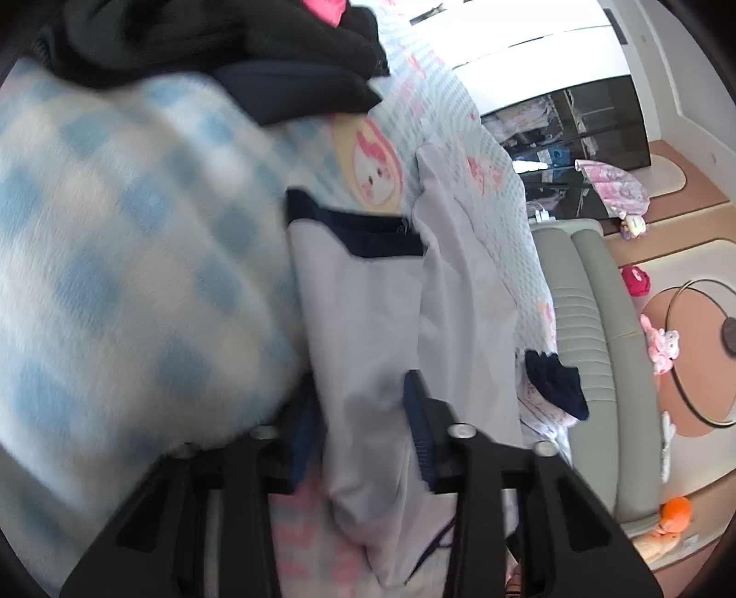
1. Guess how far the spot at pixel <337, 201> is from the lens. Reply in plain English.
From the viewpoint of this photo, the spot at pixel <337, 201> is 6.2 in away.
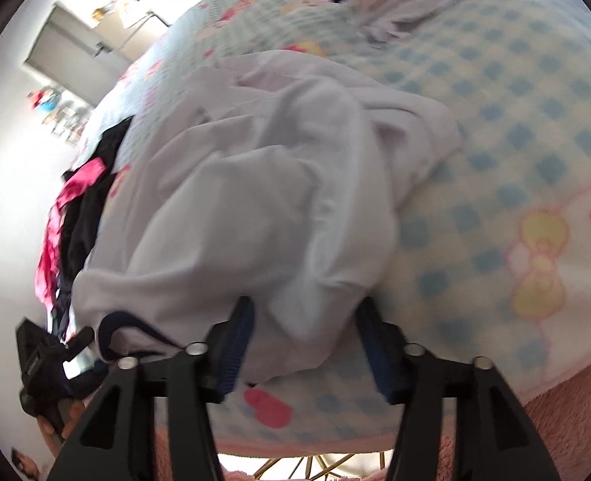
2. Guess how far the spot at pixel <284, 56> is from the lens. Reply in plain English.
From the viewpoint of this photo, the spot at pixel <284, 56> is 8.0 in away.
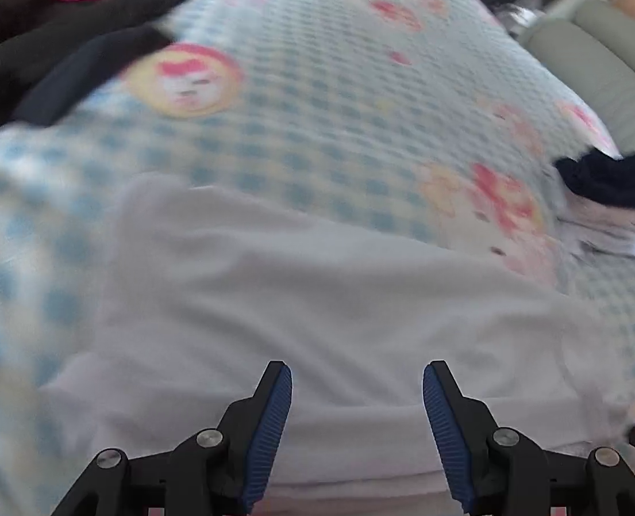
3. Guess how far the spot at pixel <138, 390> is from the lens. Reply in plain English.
From the viewpoint of this photo, the spot at pixel <138, 390> is 4.6 in away.
